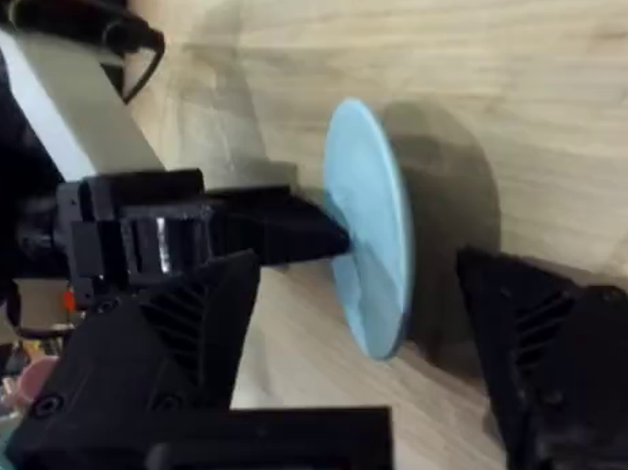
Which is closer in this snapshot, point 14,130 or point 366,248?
point 366,248

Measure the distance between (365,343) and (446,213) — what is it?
70 mm

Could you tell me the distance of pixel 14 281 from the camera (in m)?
0.307

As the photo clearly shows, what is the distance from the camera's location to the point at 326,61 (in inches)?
10.76

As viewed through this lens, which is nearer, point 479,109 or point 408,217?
point 408,217

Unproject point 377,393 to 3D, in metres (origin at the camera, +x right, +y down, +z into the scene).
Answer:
(0.033, 0.083, 0.259)

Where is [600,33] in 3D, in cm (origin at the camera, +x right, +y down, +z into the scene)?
(9.6, -6.8, 15.8)

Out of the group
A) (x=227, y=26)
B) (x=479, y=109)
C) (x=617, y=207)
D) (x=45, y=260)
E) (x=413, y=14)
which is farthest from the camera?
(x=227, y=26)

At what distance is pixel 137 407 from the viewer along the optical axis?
11.8 cm

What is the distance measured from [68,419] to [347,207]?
6.26 inches

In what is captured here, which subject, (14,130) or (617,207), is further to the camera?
(14,130)

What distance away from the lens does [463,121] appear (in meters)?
0.204

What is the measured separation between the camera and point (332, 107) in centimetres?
27.1

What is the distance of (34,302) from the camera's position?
0.578 m

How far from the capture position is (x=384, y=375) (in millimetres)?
253

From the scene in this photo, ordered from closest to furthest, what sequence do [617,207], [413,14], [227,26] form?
[617,207]
[413,14]
[227,26]

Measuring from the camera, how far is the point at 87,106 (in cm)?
28.2

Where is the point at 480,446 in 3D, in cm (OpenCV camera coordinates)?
(7.2, 9.1, 20.9)

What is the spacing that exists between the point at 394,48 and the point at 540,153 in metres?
0.092

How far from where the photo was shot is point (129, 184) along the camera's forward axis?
0.250m

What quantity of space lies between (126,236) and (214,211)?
0.048 metres

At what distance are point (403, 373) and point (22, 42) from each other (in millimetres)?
261

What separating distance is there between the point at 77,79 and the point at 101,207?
9.6 cm
